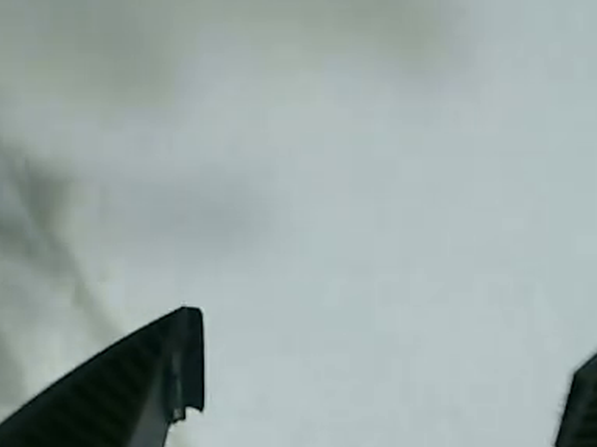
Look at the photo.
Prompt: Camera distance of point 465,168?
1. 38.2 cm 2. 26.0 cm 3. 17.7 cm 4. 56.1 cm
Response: 3. 17.7 cm

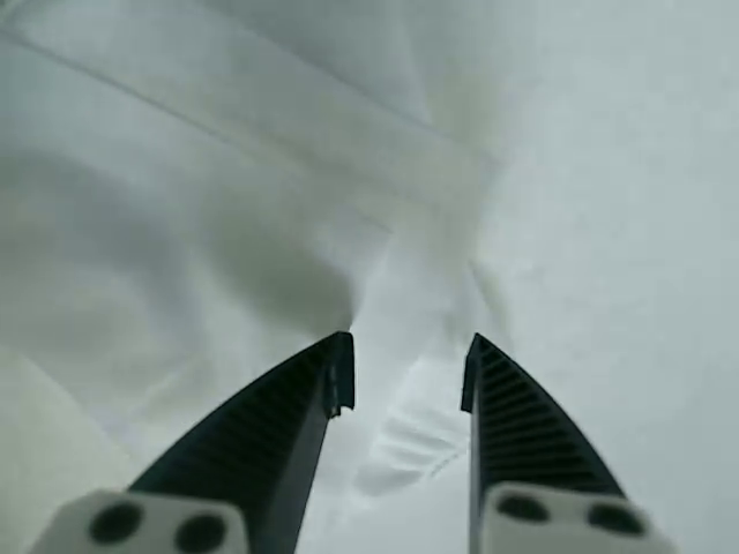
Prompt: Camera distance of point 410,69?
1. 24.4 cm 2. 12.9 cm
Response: 2. 12.9 cm

